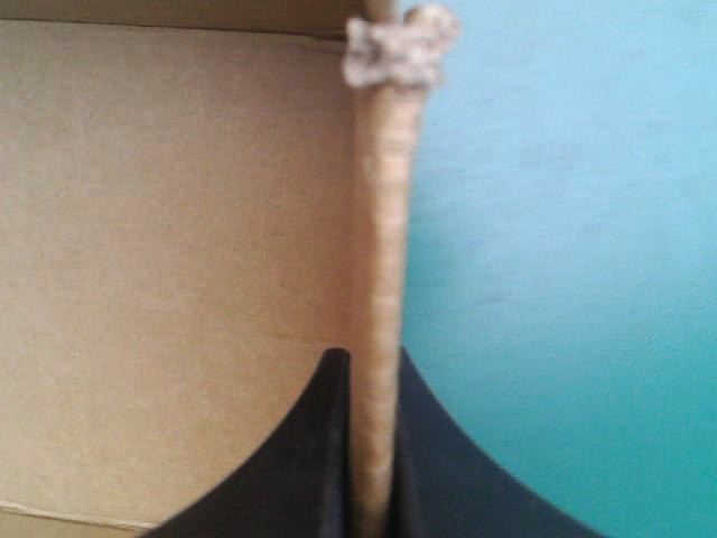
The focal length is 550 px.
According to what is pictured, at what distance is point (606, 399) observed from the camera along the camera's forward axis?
0.728 ft

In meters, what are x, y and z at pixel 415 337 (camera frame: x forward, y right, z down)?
(0.219, 0.023, 0.038)

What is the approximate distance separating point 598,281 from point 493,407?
6.4 cm

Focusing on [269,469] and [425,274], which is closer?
[269,469]

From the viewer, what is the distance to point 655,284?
21.4 cm

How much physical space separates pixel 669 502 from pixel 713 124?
0.496ft

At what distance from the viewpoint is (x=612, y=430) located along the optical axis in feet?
0.73

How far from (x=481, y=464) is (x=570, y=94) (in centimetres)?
16.5

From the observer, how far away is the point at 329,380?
0.10 m

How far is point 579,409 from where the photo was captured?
22.3 centimetres

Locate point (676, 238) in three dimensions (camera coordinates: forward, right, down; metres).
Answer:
(0.212, 0.121, -0.002)

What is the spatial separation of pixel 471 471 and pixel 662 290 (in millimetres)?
175

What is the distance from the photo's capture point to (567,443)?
22.5cm

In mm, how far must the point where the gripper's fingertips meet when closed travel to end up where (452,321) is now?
102

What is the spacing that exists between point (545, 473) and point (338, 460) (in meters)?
0.18

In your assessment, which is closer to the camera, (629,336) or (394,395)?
(394,395)

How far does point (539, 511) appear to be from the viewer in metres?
0.06

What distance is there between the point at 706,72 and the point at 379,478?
7.62 inches

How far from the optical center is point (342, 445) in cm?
8.3

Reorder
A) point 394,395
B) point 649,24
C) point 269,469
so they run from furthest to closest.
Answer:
point 649,24 > point 394,395 > point 269,469

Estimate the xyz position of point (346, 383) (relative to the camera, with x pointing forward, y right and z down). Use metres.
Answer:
(0.100, -0.002, 0.026)

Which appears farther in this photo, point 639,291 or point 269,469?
point 639,291

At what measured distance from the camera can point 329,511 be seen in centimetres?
6.4

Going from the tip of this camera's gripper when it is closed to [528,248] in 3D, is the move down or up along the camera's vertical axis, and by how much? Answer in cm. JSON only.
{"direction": "up", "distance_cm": 3.0}

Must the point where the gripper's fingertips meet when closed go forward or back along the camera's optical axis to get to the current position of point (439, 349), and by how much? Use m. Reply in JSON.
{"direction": "forward", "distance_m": 0.098}

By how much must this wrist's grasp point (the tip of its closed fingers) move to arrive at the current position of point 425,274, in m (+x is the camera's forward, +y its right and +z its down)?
(0.093, 0.025, -0.020)

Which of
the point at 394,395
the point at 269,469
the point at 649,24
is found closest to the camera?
the point at 269,469
